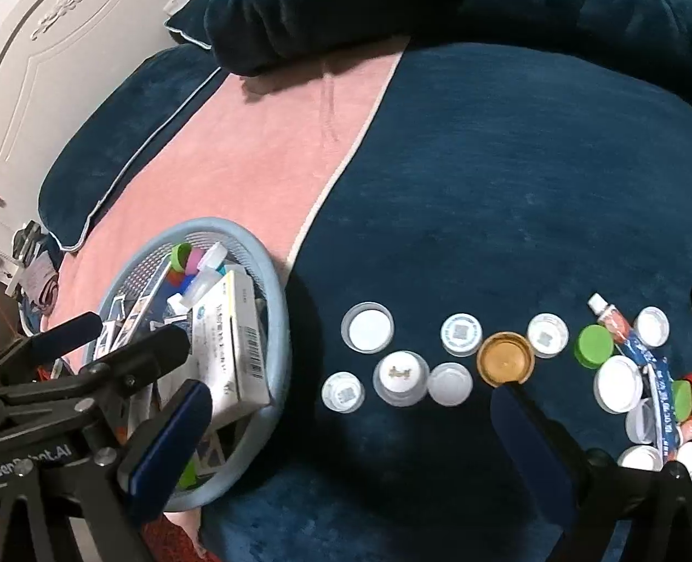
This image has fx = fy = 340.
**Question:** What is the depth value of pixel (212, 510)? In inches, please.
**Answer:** 9.3 in

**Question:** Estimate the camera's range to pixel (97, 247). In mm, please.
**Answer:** 483 mm

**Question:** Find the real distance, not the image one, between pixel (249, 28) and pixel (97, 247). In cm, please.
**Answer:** 44.3 cm

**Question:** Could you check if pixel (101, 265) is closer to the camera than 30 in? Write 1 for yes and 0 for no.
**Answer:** 1

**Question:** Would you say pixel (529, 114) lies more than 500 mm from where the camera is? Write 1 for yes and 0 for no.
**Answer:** 0

